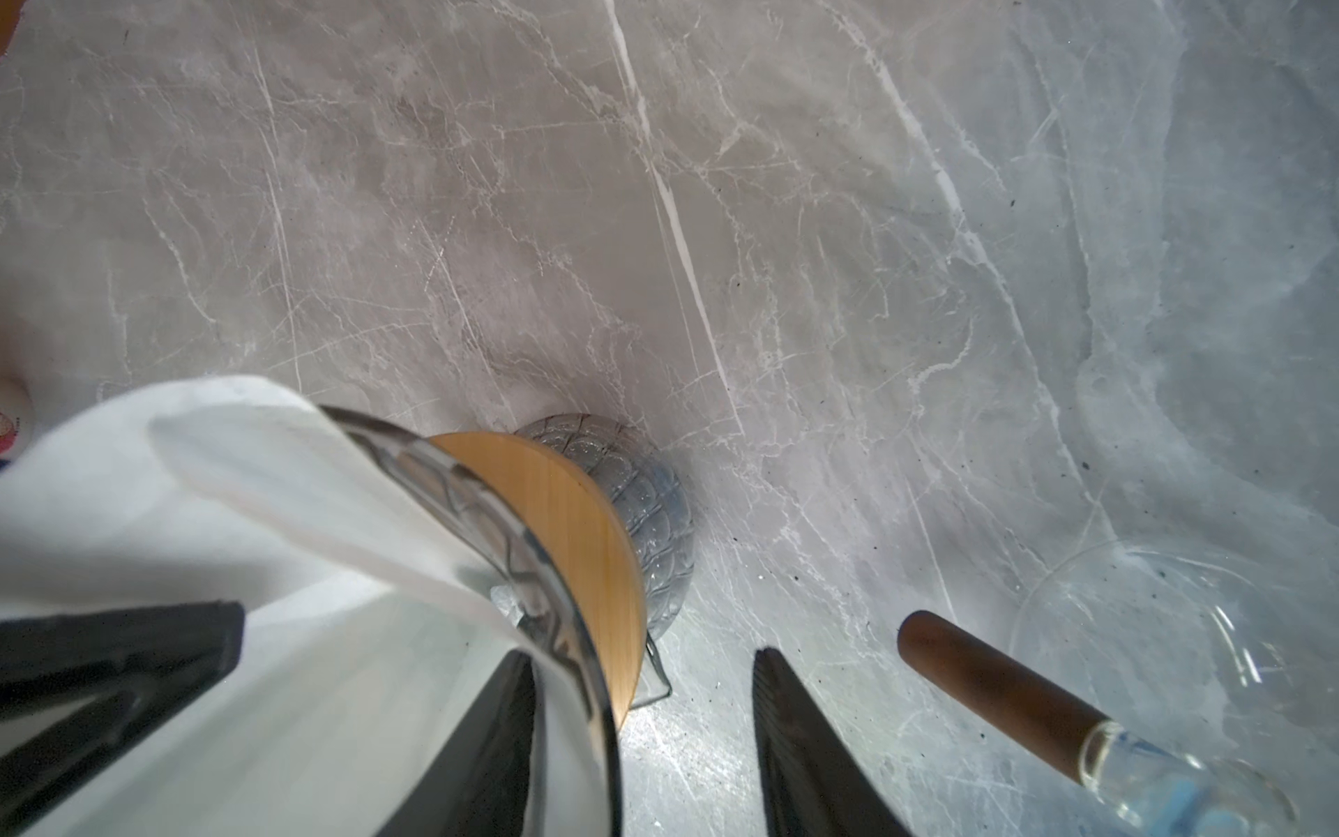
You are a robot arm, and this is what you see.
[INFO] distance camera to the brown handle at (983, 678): 6 inches
